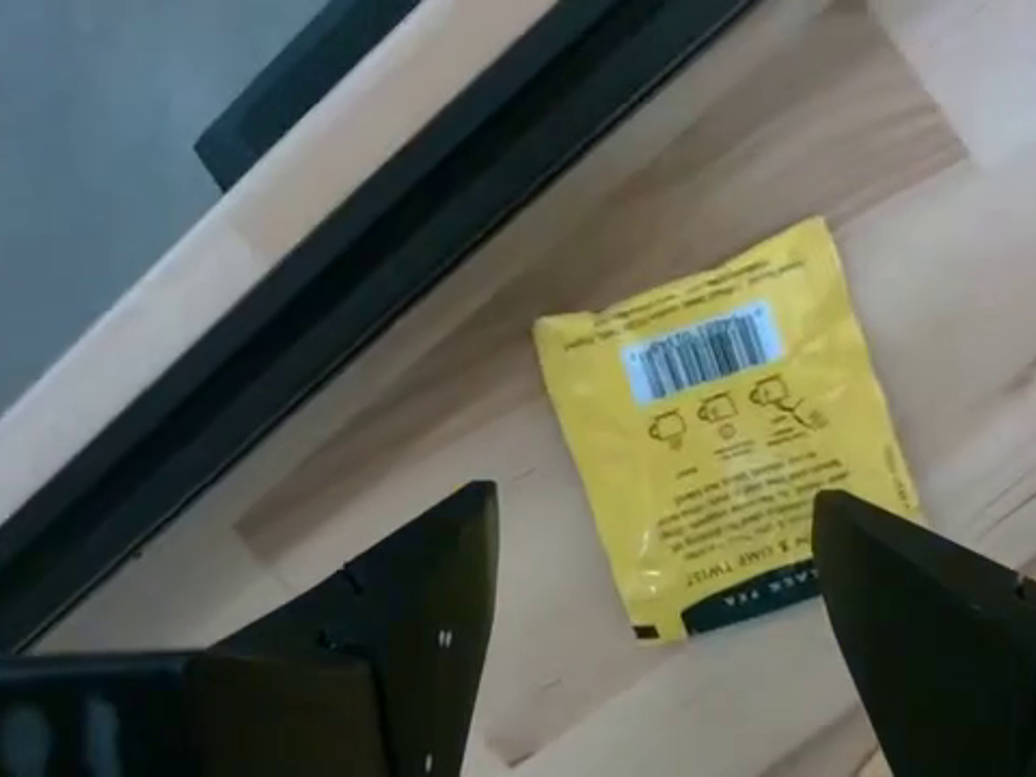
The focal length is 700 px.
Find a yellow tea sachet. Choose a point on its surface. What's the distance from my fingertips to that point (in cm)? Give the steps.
Where the fingertips would meet: pixel (666, 517), depth ≈ 11.0 cm
Yellow tea sachet: pixel (737, 456), depth ≈ 14.2 cm
Ahead = object depth - fingertip depth = 14.2 - 11.0 = 3.2 cm
Right of the fingertips ≈ 1.7 cm
Down from the fingertips ≈ -0.7 cm
Straight-line distance = √(ahead² + right² + down²) = √(3.2² + 1.7² + (-0.7)²) = 3.7 cm
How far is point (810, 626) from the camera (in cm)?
15.4
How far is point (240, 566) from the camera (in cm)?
15.8
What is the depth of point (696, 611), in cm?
15.0
